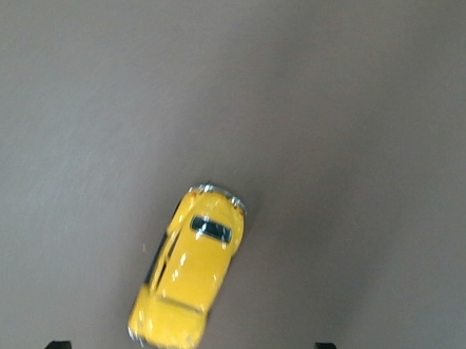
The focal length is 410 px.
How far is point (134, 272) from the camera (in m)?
0.27
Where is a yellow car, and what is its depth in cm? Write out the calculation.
Position in the image: (204, 232)
Opposite edges: (157, 347), (221, 189)
Apparent size = sqrt((221 - 157)^2 + (347 - 189)^2) = 170 px
True size ≈ 10.6 cm
Depth = focal length * true size / apparent size = 410 * 10.6 / 170 = 25.6 cm
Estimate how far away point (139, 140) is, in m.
0.26
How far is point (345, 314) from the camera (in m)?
0.29
